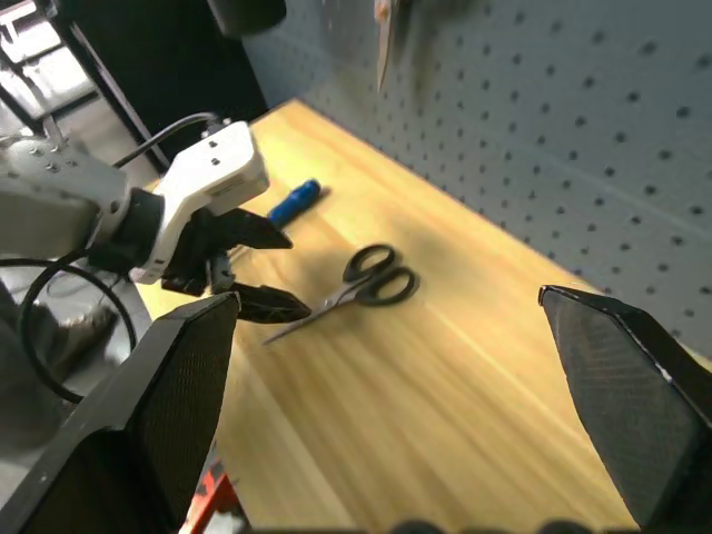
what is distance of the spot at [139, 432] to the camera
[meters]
Approximately 0.062 m
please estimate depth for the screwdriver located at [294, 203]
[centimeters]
Approximately 44.5 cm
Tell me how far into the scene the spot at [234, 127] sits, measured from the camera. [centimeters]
Approximately 27.3 cm
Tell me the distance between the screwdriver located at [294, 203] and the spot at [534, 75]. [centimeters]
Approximately 25.7 cm
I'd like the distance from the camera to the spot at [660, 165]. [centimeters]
Approximately 22.4 cm
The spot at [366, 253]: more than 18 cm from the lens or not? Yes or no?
Yes
